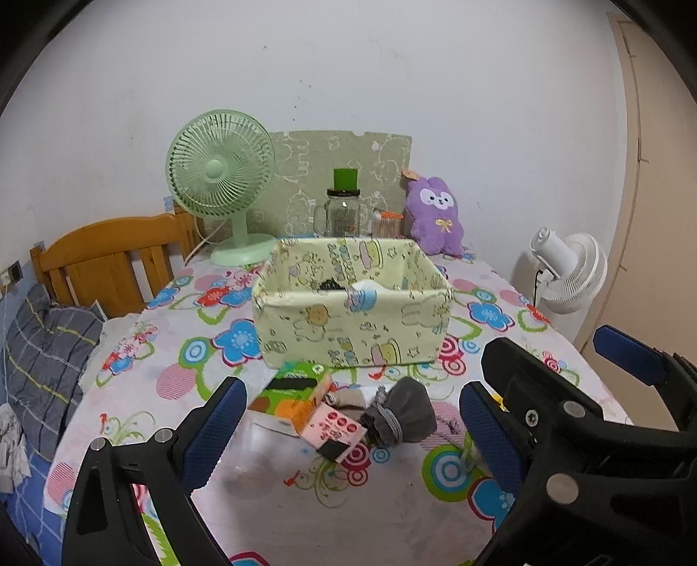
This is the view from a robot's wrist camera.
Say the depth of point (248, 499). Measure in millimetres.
157 millimetres
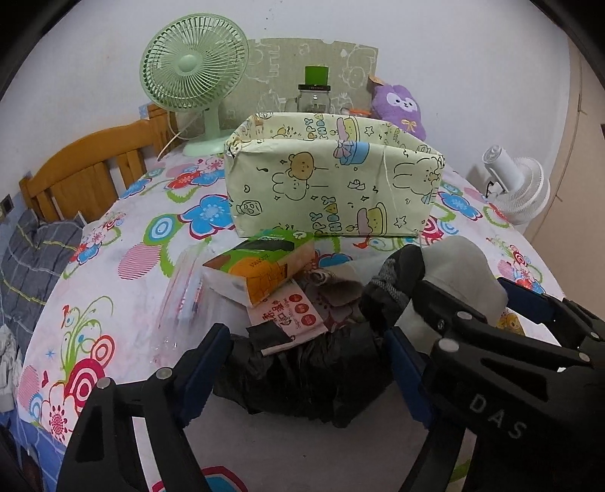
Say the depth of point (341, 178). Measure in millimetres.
179 millimetres
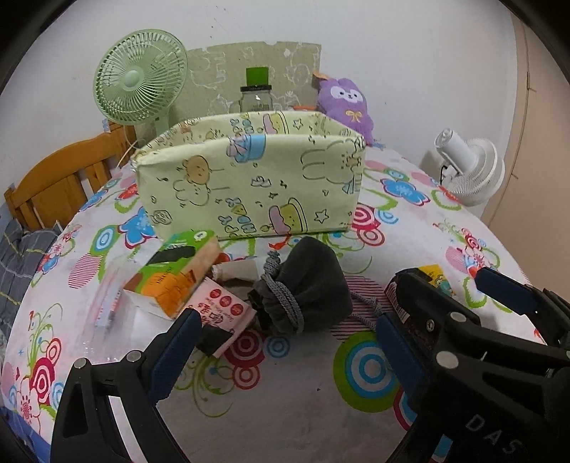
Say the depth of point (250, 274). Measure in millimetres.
153 millimetres
